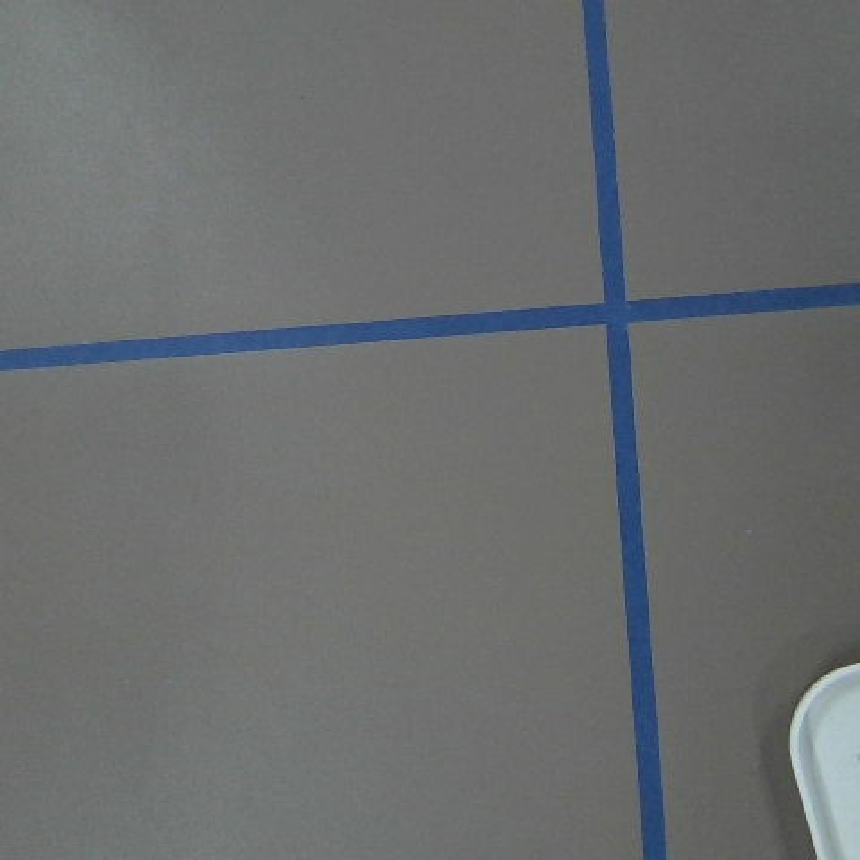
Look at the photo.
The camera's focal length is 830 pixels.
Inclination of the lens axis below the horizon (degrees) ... 79
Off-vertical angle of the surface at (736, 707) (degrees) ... 90
